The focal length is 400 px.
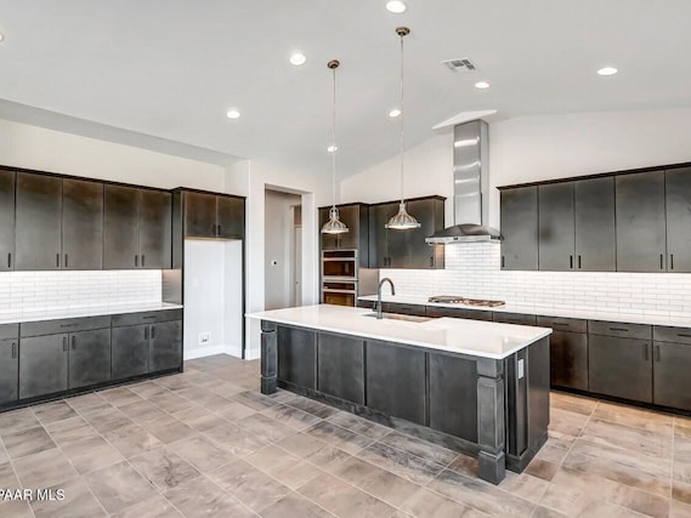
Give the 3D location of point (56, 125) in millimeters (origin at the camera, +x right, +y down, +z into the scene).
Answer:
(-3343, -1545, 4567)

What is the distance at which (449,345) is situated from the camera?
294 centimetres

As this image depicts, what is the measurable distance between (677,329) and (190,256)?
6.02 metres

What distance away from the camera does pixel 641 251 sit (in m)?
4.38

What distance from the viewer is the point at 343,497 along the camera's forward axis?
8.56 feet

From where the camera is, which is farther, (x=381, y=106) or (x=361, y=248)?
(x=361, y=248)

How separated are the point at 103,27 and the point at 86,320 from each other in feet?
10.1

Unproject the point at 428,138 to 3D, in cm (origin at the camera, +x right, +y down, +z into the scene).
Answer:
(132, -192, 646)

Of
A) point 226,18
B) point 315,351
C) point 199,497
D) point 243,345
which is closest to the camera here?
point 199,497

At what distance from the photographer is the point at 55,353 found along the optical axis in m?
4.28

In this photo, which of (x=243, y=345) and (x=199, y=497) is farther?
(x=243, y=345)

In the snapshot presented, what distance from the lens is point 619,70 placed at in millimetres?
3692

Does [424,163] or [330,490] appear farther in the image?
[424,163]

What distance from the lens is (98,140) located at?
511 centimetres

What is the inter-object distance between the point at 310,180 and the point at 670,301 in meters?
5.25

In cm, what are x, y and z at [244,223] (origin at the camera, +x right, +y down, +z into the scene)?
(-156, -54, 616)

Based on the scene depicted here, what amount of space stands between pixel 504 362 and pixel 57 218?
4873 millimetres

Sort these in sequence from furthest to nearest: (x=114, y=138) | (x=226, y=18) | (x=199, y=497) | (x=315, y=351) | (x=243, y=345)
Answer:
(x=243, y=345) → (x=114, y=138) → (x=315, y=351) → (x=226, y=18) → (x=199, y=497)

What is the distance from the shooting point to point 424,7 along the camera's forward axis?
309 centimetres

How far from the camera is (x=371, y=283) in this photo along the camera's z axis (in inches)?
272

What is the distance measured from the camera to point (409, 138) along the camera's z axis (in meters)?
6.31

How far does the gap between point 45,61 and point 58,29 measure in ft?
1.58

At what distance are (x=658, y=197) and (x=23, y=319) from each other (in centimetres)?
671
